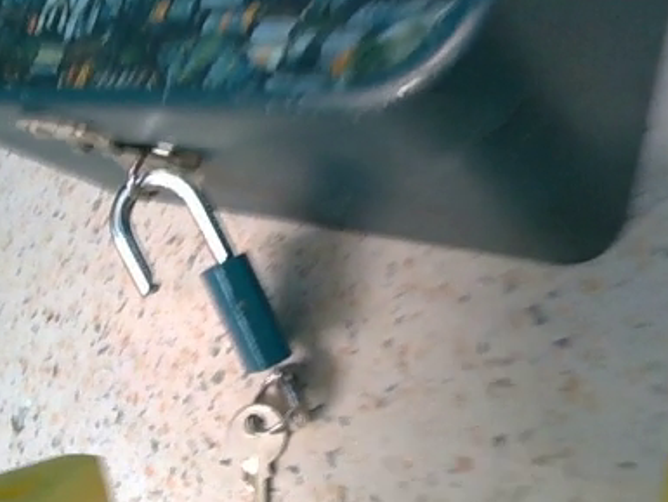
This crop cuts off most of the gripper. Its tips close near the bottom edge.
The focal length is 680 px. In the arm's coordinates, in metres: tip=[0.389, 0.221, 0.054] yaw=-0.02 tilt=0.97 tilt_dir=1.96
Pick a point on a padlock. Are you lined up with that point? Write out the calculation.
Padlock: at (238, 310)
Where the gripper would land if lowered vertically: (497, 499)
Gap right in the image: about -0.043 m
Gap up in the image: about 0.037 m
Image right, in the arm's axes = (cos(yaw), sin(yaw)) = (cos(-0.02), sin(-0.02)) = (1.000, -0.020)
Image up, in the arm's axes = (-sin(yaw), cos(yaw)) = (0.020, 1.000)
Move = gap right * image right + gap up * image up = -0.043 * (1.000, -0.020) + 0.037 * (0.020, 1.000) = (-0.042, 0.038) m
Goal = tip + move = (0.389, 0.221) + (-0.042, 0.038) = (0.347, 0.259) m
Distance to move = sqrt((-0.042)^2 + 0.038^2) = 0.057 m
Lined up (within 0.02 m)? 0.057 >= 0.02, so no
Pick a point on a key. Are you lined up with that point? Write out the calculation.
Key: at (261, 475)
Where the gripper would land if lowered vertically: (497, 499)
Gap right in the image: about -0.056 m
Gap up in the image: about 0.007 m
Image right, in the arm's axes = (cos(yaw), sin(yaw)) = (cos(-0.02), sin(-0.02)) = (1.000, -0.020)
Image up, in the arm's axes = (-sin(yaw), cos(yaw)) = (0.020, 1.000)
Move = gap right * image right + gap up * image up = -0.056 * (1.000, -0.020) + 0.007 * (0.020, 1.000) = (-0.056, 0.008) m
Goal = tip + move = (0.389, 0.221) + (-0.056, 0.008) = (0.333, 0.229) m
Distance to move = sqrt((-0.056)^2 + 0.008^2) = 0.057 m
Lined up (within 0.02 m)? 0.057 >= 0.02, so no
